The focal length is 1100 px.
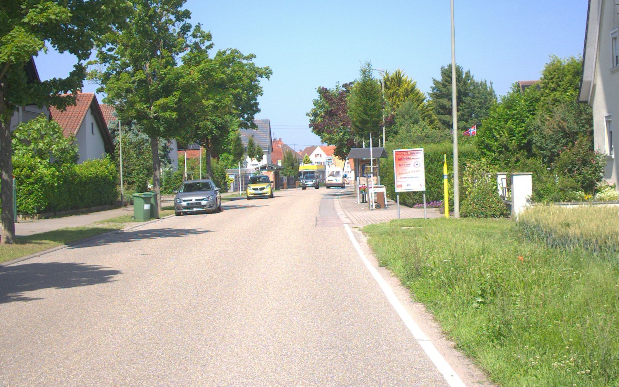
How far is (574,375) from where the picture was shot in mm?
7811

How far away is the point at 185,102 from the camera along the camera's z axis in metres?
47.5

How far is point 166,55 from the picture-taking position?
49.8 metres

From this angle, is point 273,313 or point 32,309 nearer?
point 273,313

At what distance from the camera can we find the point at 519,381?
310 inches

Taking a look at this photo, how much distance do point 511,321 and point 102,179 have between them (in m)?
45.5

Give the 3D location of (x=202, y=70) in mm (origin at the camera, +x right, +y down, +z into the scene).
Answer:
(-4559, -5147, 47954)

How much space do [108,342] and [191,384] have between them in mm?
2258

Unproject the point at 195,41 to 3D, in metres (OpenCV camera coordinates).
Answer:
(-4.89, -6.41, 48.24)

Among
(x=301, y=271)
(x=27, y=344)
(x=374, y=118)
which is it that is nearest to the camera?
(x=27, y=344)

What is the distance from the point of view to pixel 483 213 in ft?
109

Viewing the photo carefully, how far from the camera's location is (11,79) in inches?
1010

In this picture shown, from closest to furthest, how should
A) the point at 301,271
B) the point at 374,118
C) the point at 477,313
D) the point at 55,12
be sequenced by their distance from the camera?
the point at 477,313, the point at 301,271, the point at 55,12, the point at 374,118

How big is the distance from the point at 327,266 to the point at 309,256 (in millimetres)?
2405

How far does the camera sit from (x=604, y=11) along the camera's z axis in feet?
125

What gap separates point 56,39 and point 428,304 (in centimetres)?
1612

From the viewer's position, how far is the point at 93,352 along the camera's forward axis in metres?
9.47

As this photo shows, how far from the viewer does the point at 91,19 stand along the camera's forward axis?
25229mm

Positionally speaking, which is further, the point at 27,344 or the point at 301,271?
the point at 301,271

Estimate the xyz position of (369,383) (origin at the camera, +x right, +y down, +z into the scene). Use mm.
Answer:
(460, 1418, 8128)

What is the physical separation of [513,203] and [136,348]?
27.6 m

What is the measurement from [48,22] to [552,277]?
46.1ft
